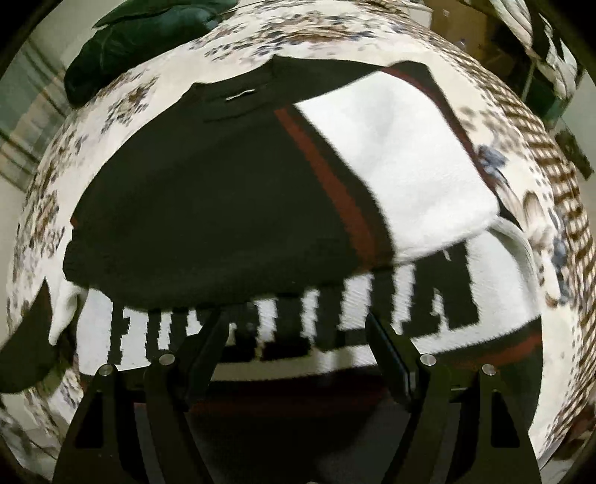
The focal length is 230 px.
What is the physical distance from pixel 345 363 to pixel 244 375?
0.278 ft

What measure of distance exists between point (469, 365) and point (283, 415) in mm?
162

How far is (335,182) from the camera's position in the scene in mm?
191

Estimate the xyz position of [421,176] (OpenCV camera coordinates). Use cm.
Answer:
(11.0, -6.5, 17.1)

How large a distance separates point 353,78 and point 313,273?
0.256m

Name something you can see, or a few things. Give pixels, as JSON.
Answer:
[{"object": "floral bedspread", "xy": [51, 179]}, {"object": "dark green pillow", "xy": [141, 41]}]

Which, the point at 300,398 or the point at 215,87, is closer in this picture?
the point at 300,398

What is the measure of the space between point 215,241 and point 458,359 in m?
0.235

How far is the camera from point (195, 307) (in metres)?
0.193

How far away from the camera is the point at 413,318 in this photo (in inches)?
6.23

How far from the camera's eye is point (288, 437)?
0.488 ft

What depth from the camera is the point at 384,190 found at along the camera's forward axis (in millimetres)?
177

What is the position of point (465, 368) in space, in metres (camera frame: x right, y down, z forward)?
(0.140, 0.097, 0.131)

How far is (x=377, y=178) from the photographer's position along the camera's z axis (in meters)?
0.182

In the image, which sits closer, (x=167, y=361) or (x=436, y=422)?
(x=436, y=422)

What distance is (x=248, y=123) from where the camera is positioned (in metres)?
0.243

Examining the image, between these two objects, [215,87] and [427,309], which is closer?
[427,309]

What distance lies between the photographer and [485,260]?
0.496ft
